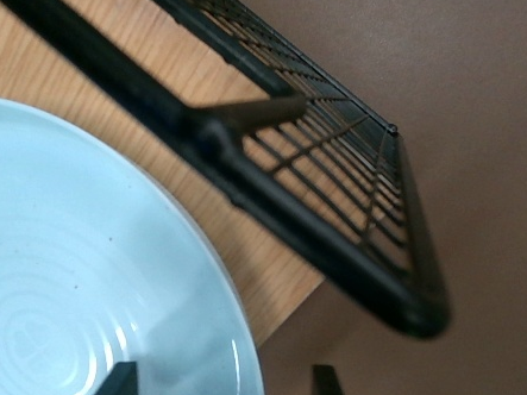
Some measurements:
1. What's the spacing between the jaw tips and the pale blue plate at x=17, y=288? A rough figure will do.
roughly 0.08 meters
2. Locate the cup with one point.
I'd need a view that shows the cup, and this one doesn't.
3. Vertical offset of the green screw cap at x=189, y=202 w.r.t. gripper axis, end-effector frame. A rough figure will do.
I can't spot any green screw cap.
